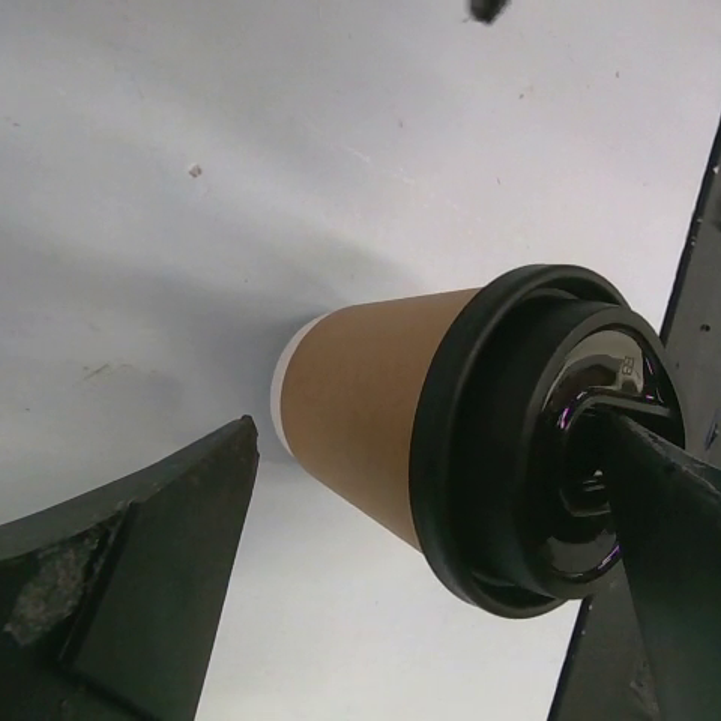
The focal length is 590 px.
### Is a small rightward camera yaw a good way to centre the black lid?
yes

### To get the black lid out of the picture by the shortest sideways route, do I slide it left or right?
right

